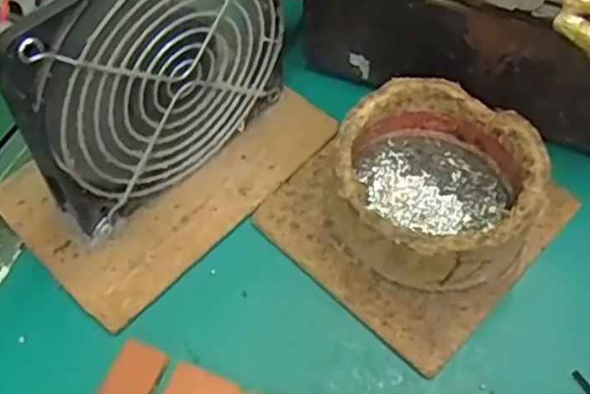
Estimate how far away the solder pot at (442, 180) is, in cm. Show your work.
Edge pixels: (325, 189), (548, 189)
Real span: about 9.4 cm
Apparent span = 548 - 325 = 223 px
Focal length: about 670 px
Depth = focal length * real span / apparent span = 670 * 9.4 / 223 = 28.2 cm
